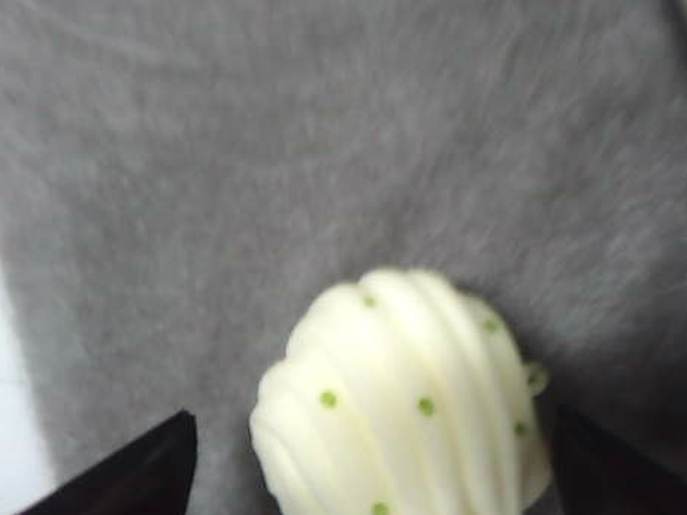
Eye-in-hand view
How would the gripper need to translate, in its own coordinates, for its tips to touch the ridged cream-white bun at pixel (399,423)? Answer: 0.3 cm right, 0.9 cm up and 1.1 cm back
